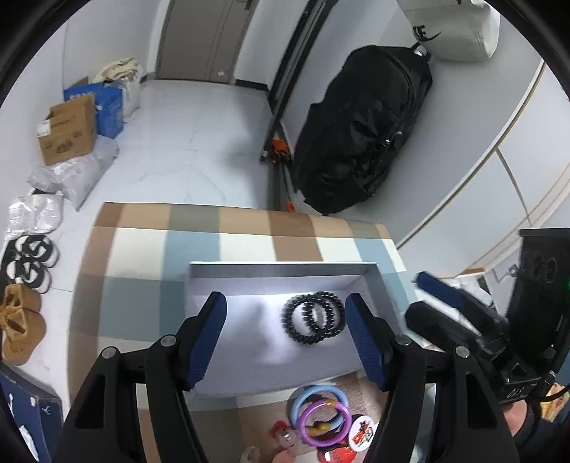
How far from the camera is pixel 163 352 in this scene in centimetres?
6.4

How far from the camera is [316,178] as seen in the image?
19.94 inches

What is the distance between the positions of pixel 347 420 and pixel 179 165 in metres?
1.062

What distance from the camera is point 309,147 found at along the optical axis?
1.697 feet

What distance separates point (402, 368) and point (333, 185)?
0.470 meters

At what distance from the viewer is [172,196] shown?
2.572ft

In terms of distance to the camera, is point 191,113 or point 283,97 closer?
point 283,97

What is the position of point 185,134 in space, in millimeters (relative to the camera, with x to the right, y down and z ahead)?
(-564, -618, 1050)

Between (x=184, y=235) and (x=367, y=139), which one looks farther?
(x=367, y=139)

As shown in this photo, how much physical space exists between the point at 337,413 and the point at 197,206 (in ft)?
0.942

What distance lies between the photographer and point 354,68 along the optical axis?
0.355 meters

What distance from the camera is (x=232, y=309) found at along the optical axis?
0.202 metres

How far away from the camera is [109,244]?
0.613ft

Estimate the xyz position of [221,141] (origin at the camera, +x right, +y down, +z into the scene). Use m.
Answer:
(-0.355, -0.565, 1.103)

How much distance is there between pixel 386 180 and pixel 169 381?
1.837ft

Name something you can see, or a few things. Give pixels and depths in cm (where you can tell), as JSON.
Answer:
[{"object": "round badge", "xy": [362, 430]}, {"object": "tabletop", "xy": [143, 256], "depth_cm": 19.7}, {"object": "grey box", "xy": [227, 285], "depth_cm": 19.1}]

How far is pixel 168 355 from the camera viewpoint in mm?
63
